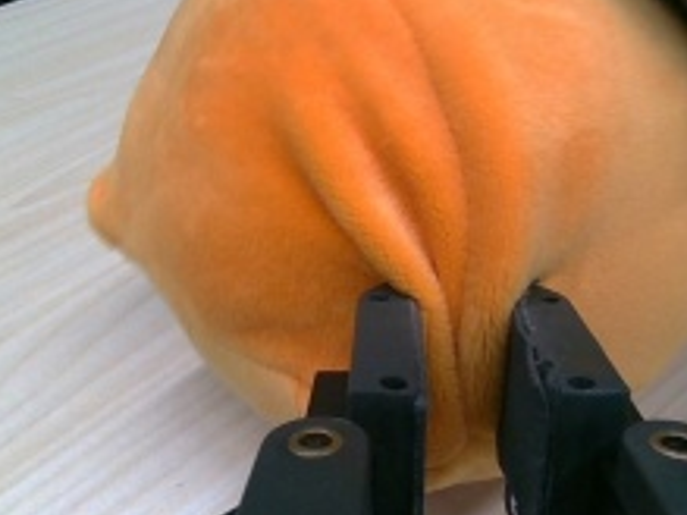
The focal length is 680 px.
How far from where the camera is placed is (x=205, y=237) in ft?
0.358

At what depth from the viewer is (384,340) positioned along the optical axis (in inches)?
3.37

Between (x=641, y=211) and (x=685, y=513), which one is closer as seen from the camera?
(x=685, y=513)

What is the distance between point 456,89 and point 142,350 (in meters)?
0.133

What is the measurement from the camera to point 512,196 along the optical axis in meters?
0.105

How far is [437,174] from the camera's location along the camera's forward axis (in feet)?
0.359

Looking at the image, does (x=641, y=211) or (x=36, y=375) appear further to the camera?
(x=36, y=375)

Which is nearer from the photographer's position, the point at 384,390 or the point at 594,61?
the point at 384,390

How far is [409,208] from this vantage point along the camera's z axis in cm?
9.7

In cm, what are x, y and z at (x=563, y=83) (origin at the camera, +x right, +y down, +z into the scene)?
(3.8, -3.0, 11.6)

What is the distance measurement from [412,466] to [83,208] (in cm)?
21.0

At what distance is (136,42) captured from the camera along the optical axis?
0.343m

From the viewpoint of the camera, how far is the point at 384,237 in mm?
95

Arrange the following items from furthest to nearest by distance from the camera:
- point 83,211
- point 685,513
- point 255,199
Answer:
point 83,211, point 255,199, point 685,513

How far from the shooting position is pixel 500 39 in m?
0.115

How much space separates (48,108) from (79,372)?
0.151 meters

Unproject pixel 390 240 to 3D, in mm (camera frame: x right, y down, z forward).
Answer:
(7, -2, 95)

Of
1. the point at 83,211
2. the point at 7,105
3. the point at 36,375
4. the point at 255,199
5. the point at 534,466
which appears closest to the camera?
the point at 534,466

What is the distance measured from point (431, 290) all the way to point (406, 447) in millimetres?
26

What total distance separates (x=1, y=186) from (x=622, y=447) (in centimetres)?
26.0

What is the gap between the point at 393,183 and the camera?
10.3 centimetres

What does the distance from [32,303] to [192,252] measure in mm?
136

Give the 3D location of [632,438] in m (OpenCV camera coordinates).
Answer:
(0.031, 0.019, 0.068)
